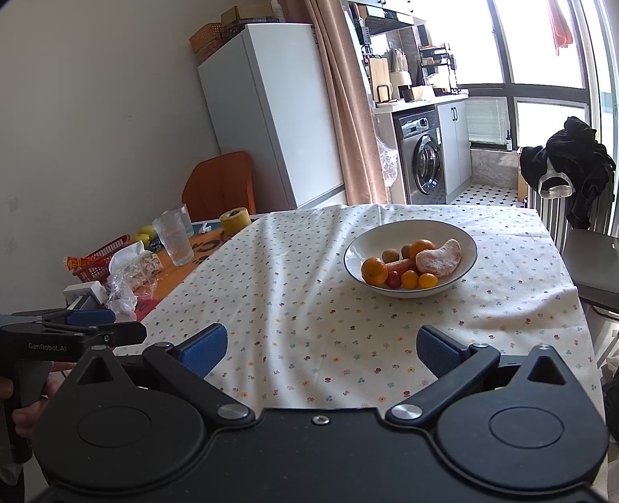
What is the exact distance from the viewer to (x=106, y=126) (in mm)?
1083

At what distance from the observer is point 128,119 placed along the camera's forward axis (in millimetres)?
1152

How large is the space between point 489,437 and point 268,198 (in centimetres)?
137.6

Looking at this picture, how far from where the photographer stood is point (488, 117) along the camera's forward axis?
2.226m

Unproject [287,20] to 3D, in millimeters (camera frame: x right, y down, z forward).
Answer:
(-125, -1154, 1145)

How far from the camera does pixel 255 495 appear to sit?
0.034m

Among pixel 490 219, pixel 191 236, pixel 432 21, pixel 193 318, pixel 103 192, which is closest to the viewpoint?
pixel 193 318

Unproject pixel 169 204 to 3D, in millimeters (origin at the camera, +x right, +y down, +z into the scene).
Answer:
(-731, -247, 1412)

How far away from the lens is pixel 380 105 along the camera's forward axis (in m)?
1.619

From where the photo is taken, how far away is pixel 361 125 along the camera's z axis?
4.449 feet

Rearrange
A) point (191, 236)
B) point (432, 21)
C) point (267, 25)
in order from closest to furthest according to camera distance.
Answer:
point (191, 236)
point (267, 25)
point (432, 21)

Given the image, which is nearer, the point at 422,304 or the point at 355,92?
the point at 422,304

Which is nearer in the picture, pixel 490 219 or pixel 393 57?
pixel 490 219

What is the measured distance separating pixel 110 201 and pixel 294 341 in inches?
51.03

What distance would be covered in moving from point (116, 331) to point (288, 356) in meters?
0.216

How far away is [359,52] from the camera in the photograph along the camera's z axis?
50.38 inches

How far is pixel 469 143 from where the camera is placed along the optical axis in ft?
7.847

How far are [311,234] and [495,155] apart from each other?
256.7 centimetres

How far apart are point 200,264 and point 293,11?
53.54 inches

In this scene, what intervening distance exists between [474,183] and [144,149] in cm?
277.2

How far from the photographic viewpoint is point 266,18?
105.0cm

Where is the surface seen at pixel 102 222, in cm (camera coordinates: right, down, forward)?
(-100.2, -14.4, 117.2)

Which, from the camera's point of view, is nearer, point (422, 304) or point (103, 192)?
point (422, 304)
